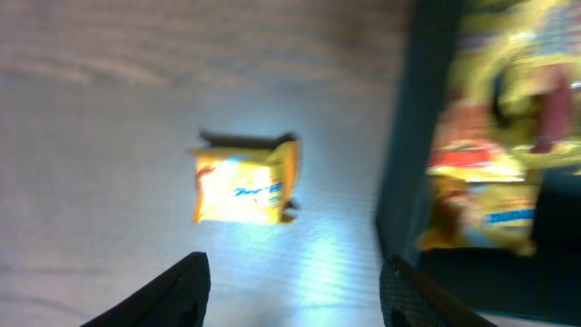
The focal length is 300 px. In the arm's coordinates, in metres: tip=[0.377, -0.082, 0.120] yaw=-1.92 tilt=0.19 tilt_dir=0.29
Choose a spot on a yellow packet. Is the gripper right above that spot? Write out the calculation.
Yellow packet: pixel (245, 176)
Going straight down, the gripper lands at: (310, 157)
Error right in the picture ≈ -0.042 m
Error up in the picture ≈ -0.009 m
Picture right, in the arm's axes = (cos(yaw), sin(yaw)) = (cos(-1.92), sin(-1.92)) = (-0.342, -0.940)
Picture up, in the arm's axes = (-sin(yaw), cos(yaw)) = (0.940, -0.342)
Move = error right · picture right + error up · picture up = -0.042 · (-0.342, -0.940) + (-0.009) · (0.940, -0.342) = (0.006, 0.043) m
New position = tip + move = (0.377, -0.082) + (0.006, 0.043) = (0.383, -0.039) m
Distance to move = √(0.006² + 0.043²) = 0.043 m
Lined up (within 0.02 m)? 0.043 ≥ 0.02, so no
